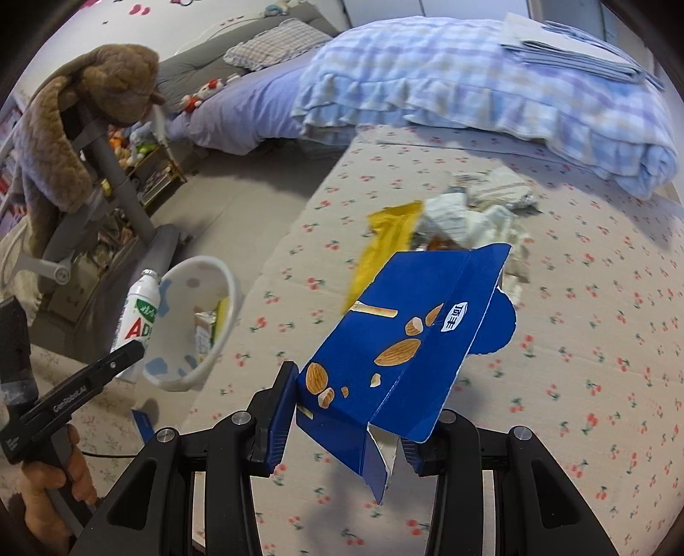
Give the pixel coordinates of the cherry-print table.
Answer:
(577, 342)

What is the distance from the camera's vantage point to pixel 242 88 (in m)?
0.658

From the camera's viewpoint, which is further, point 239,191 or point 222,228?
point 239,191

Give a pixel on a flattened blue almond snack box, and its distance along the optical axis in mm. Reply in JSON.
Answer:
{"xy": [411, 342], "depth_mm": 88}

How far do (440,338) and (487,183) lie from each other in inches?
9.95

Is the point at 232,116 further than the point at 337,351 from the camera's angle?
Yes

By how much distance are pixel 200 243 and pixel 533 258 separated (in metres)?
1.023

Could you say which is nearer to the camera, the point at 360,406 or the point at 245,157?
the point at 360,406

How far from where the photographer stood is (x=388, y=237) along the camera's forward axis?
21.5 cm

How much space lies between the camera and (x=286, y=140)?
3.371ft

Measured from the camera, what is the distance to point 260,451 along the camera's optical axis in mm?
65

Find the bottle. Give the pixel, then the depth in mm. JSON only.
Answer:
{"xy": [139, 317], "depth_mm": 196}

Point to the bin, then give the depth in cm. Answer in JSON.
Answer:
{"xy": [231, 295], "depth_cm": 28.1}

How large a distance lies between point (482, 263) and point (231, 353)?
0.224m

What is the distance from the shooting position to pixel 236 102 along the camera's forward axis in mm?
671

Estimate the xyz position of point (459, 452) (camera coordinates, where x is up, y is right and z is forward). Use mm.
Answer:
(-42, 32, 59)

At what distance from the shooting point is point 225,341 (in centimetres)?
25.5

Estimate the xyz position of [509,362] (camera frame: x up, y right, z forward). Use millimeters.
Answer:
(-46, 124, 166)

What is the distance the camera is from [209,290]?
1.261ft

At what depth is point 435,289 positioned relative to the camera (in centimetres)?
9.8

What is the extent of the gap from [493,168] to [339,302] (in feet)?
0.848
